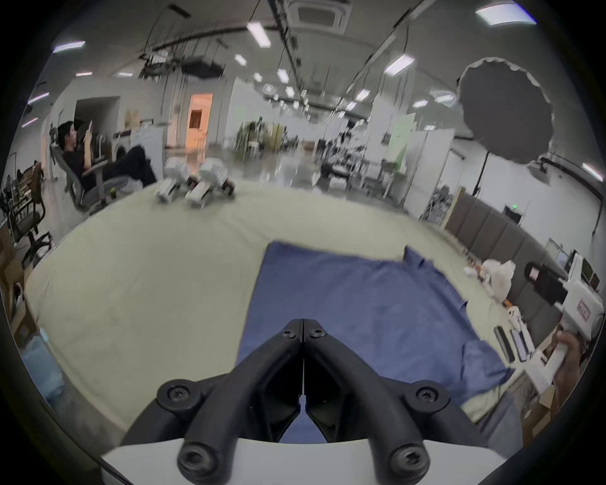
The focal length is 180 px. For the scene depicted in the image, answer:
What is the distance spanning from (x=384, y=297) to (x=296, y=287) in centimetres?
21.7

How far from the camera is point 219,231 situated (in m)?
0.476

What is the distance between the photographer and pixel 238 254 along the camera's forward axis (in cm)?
40.9

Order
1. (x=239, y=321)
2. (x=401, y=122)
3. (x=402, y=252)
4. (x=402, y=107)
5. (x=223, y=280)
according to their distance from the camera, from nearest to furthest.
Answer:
(x=239, y=321) < (x=223, y=280) < (x=402, y=252) < (x=401, y=122) < (x=402, y=107)

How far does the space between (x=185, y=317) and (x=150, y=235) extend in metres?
0.303

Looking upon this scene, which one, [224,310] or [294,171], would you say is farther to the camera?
[294,171]

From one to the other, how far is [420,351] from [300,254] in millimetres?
367

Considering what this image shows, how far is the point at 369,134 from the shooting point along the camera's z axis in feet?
15.585

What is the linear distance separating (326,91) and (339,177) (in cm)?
467.9

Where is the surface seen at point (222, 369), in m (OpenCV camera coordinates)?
(-0.112, 0.175, 0.190)

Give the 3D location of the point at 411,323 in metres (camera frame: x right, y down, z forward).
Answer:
(0.247, 0.186, 0.337)

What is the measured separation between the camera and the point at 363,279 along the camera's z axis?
43.5cm

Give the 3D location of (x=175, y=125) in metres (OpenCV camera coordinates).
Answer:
(-4.790, -4.402, 4.594)

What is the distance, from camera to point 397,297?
1.313 feet

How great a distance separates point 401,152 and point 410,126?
646 millimetres

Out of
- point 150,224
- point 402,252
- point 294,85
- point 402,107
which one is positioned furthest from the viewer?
point 294,85

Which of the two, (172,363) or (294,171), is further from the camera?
(294,171)

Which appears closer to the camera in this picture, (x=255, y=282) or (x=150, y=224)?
(x=255, y=282)

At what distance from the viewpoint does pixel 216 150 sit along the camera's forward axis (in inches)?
198.96

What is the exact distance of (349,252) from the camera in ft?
1.758

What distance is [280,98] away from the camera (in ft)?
17.728

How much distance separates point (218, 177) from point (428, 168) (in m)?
3.268

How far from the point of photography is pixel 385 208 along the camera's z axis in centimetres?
307.8
